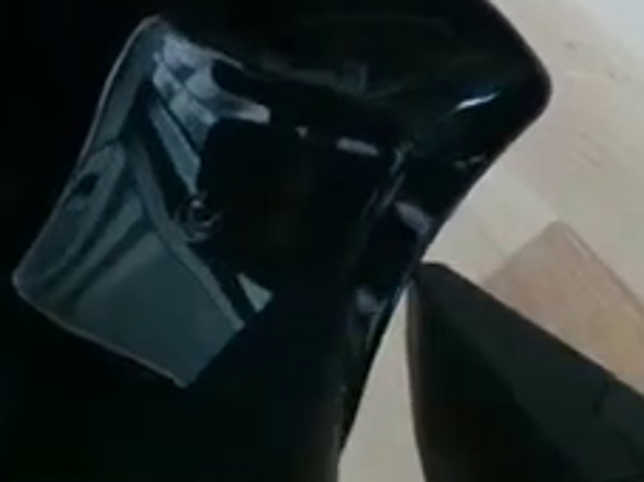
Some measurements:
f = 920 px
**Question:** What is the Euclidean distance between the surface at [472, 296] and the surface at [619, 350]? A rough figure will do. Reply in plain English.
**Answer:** About 5 inches, straight-line.

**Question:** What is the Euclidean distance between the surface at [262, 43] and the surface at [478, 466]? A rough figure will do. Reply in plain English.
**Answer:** About 3 inches, straight-line.

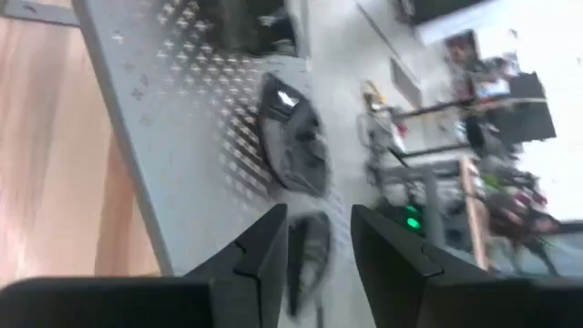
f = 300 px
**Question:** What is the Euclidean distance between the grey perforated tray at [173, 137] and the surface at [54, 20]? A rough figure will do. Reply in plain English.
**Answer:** About 8 inches, straight-line.

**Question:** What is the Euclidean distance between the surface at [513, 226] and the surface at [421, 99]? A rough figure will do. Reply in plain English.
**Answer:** About 79 inches, straight-line.

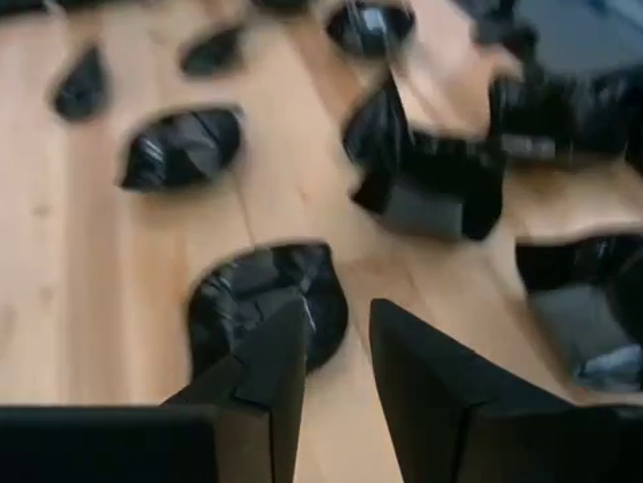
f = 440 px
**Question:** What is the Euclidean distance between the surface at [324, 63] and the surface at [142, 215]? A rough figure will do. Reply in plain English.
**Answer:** About 9 inches, straight-line.

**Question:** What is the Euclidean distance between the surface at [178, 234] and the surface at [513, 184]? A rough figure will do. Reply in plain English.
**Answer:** About 9 inches, straight-line.

